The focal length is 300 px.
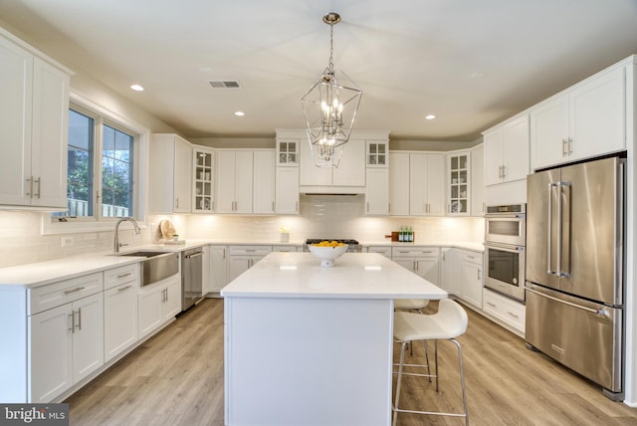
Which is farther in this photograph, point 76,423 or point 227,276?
point 227,276

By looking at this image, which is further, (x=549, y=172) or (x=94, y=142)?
(x=94, y=142)

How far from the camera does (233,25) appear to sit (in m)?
2.16

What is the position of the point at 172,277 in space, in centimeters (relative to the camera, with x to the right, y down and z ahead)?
(-171, 75, 353)

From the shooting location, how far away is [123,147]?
12.2ft

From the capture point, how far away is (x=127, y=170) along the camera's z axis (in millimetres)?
3820

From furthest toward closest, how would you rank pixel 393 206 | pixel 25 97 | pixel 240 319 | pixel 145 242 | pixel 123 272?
pixel 393 206 → pixel 145 242 → pixel 123 272 → pixel 25 97 → pixel 240 319

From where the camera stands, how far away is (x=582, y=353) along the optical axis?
2322 millimetres

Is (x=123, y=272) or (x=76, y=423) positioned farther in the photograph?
(x=123, y=272)

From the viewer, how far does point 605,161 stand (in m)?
2.16

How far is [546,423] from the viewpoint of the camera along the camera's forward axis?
74.7 inches

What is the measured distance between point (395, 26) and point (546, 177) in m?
1.88

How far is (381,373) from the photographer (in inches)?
67.0

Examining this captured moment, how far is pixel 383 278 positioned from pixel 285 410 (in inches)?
38.3

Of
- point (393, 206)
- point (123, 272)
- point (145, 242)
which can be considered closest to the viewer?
point (123, 272)

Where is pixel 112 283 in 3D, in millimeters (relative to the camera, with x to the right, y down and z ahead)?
(-1676, 572, 2453)

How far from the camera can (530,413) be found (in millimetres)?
1991

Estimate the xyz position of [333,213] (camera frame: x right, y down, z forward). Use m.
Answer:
(0.27, 0.01, 5.19)

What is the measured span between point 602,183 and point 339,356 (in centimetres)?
224

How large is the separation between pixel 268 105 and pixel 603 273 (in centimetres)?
352

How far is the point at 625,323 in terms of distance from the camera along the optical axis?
209cm

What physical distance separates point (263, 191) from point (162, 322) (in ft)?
7.71

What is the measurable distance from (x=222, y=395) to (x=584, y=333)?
2.75 meters
